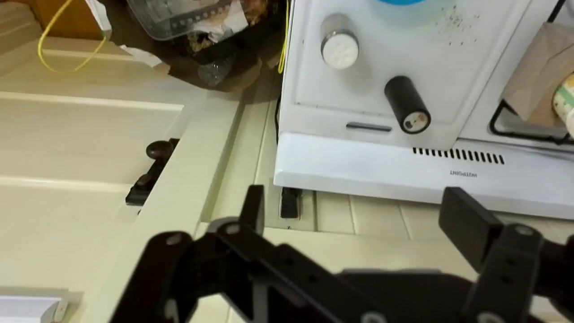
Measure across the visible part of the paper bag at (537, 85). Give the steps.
Real size ≈ 13.2 cm
Endpoints: (530, 123), (549, 23)
Apparent size = √((549 - 530)² + (123 - 23)²) = 102 px
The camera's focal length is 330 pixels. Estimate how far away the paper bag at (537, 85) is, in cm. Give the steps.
Depth = focal length · real size / apparent size = 330 · 13.2 / 102 = 42.7 cm
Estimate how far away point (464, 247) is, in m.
0.138
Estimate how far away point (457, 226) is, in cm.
14.4
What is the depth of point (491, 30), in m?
0.439
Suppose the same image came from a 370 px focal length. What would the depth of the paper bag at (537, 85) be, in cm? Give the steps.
Depth = focal length · real size / apparent size = 370 · 13.2 / 102 = 47.9 cm
